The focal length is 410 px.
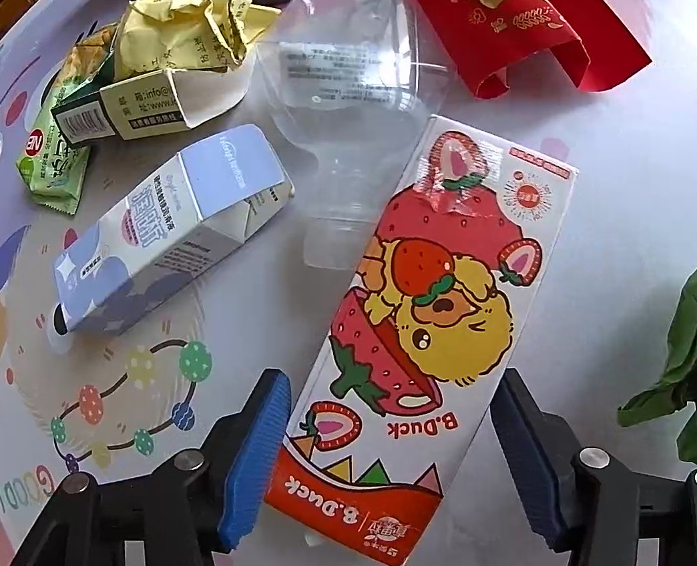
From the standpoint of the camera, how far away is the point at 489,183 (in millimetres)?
121

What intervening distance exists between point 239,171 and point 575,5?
0.631 feet

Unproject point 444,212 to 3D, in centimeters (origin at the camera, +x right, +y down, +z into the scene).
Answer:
(3.0, -2.2, 12.2)

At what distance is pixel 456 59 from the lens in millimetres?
163

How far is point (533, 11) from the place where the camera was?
13.2cm

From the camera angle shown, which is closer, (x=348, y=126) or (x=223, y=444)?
(x=223, y=444)

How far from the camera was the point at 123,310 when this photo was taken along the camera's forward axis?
0.577ft

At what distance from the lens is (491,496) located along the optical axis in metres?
0.15

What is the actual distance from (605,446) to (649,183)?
125mm

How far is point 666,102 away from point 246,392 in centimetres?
26.4

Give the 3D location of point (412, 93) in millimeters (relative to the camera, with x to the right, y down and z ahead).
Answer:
(27, -85, 168)

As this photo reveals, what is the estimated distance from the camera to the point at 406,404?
0.11 metres

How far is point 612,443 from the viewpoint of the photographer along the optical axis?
0.455 feet

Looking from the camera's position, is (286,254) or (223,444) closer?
(223,444)

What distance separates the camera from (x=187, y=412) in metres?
0.18

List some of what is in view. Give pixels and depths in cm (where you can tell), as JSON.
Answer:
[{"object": "pale blue carton", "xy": [171, 242], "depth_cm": 15.4}, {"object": "clear plastic bottle", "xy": [350, 89]}, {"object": "red envelope", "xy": [503, 1], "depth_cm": 13.7}, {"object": "strawberry carton", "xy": [424, 328], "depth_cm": 11.7}]

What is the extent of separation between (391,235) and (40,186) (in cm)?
24.5

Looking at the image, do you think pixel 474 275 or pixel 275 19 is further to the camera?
pixel 275 19
